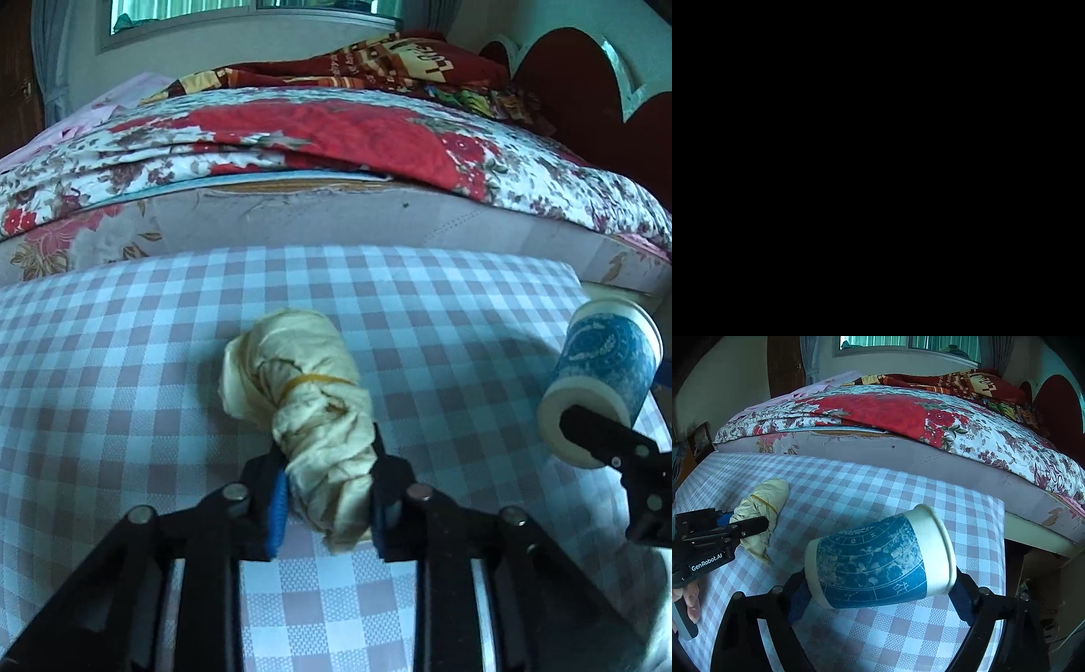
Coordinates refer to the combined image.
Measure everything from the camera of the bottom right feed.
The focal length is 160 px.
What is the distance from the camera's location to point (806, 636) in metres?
0.092

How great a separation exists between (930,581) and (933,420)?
0.270 meters

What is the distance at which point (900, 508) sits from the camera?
0.185 m

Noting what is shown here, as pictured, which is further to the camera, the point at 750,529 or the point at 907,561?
the point at 750,529

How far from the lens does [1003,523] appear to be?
0.616 feet

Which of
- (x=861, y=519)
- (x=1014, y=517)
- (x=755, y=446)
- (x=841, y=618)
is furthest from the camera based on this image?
(x=755, y=446)

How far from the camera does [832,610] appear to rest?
0.364 feet

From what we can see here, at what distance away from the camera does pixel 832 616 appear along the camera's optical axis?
0.108m

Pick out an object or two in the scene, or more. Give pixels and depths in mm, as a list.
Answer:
- blue-and-white paper cup (873, 564): 82 mm

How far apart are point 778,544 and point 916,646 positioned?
0.561ft

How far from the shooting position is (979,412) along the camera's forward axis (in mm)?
342

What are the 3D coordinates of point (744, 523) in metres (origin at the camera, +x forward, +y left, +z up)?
(0.115, 0.134, -0.009)

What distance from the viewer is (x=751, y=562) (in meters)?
0.132

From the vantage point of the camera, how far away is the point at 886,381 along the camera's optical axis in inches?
29.63

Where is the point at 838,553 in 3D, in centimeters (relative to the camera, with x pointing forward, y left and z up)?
(8.8, 2.4, -2.3)

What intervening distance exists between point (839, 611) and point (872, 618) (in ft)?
0.091

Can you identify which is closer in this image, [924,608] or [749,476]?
[924,608]

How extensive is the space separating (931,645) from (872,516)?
5.65 inches
